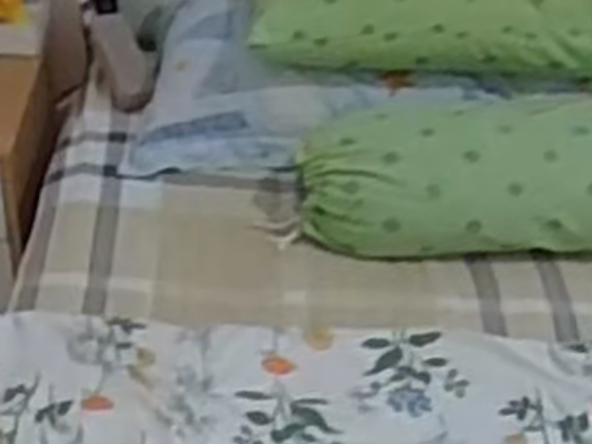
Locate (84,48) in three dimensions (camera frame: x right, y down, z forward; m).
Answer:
(-0.354, -0.290, 2.136)

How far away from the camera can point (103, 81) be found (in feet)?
6.552

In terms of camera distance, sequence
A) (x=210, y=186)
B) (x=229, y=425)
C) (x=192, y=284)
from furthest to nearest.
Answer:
(x=210, y=186)
(x=192, y=284)
(x=229, y=425)

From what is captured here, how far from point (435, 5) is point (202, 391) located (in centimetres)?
68.1

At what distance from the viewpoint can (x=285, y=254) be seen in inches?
64.58

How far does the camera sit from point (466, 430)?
4.463 ft

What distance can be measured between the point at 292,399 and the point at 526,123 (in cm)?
55.4

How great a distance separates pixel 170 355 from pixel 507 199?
50.7 centimetres

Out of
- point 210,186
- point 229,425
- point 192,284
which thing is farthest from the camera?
point 210,186

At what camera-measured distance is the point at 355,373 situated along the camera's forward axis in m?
1.437

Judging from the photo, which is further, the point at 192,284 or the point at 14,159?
the point at 14,159

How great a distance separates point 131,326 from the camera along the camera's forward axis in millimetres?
1483

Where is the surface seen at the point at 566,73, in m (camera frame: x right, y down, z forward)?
(0.392, -0.215, 1.828)

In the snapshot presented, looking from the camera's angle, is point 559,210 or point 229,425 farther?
point 559,210

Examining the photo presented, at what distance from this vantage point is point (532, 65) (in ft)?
5.952

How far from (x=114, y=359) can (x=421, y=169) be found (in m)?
0.477

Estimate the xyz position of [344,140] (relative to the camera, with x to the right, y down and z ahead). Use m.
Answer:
(0.064, -0.106, 1.666)

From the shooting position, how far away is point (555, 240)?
1668 mm

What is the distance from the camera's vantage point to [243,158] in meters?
1.846

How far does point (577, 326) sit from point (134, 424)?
582 millimetres

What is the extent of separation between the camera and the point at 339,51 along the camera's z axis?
69.96 inches

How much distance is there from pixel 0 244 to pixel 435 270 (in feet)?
2.223

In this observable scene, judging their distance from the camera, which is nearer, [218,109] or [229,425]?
[229,425]
